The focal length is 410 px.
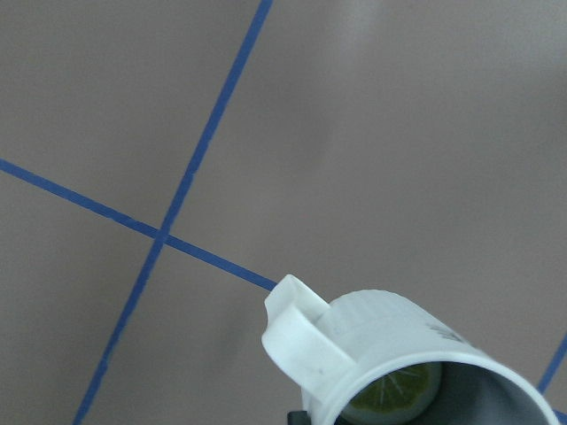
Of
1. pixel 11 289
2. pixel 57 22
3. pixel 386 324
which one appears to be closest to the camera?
pixel 386 324

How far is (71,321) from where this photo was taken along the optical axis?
1.314ft

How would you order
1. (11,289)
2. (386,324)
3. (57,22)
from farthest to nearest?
(11,289) > (57,22) > (386,324)

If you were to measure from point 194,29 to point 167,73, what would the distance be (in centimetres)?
4.6

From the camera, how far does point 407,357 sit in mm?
141

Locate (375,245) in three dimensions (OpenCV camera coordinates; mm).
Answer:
(86, 29, 388)

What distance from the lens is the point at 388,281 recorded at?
1.283 feet

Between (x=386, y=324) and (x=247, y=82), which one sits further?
(x=247, y=82)

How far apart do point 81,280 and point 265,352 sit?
0.19m

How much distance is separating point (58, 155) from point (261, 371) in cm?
28.2

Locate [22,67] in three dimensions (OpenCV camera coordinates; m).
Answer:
(-0.241, -0.136, 0.377)

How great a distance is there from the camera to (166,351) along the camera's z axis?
1.315ft

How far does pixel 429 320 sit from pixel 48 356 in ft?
1.24

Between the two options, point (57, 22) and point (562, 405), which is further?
point (562, 405)

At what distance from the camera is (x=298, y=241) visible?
1.276 feet

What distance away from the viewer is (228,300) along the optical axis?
0.40m

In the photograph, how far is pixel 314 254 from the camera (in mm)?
390

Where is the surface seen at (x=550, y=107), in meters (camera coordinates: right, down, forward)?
(0.242, -0.098, 0.373)

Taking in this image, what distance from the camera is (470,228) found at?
0.39 meters

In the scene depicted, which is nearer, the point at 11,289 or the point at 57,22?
the point at 57,22

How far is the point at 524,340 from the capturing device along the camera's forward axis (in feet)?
1.29

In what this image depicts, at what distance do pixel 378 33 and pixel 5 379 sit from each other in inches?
19.25

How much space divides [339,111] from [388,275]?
0.16 meters
